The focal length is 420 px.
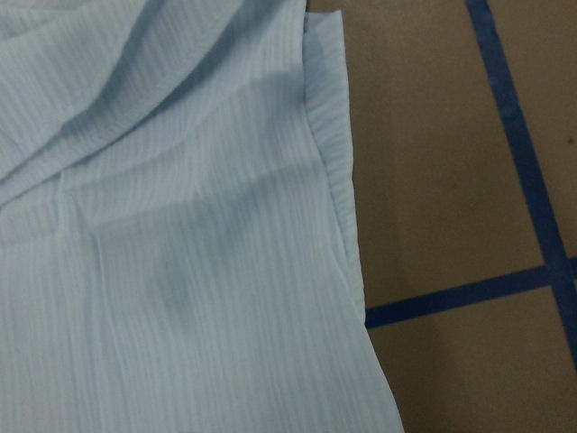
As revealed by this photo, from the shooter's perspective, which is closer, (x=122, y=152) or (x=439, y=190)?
(x=439, y=190)

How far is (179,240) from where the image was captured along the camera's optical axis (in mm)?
219

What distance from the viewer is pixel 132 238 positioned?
0.22 m

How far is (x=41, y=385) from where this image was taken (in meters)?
0.23

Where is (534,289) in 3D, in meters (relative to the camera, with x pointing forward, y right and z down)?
(0.193, 0.114, 0.034)

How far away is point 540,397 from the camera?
0.19m

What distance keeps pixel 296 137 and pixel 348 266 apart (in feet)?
0.22

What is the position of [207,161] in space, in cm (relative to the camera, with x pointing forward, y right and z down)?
(21.6, -4.2, -2.8)

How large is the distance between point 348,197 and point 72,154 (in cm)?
15.4

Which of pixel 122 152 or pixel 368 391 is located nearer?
pixel 368 391

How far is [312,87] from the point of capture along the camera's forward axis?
19.8cm

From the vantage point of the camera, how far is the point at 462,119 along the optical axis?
199 mm

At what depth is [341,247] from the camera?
0.632ft

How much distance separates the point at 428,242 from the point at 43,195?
207 millimetres

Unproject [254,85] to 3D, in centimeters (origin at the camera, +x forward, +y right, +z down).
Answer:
(20.7, -1.7, -6.5)

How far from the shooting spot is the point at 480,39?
0.20m

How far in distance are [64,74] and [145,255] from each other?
0.365 feet

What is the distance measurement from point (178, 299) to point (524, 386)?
6.79 inches

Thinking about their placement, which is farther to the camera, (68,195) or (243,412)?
(68,195)

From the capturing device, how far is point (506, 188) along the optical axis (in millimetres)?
196

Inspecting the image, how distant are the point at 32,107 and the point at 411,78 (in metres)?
0.21
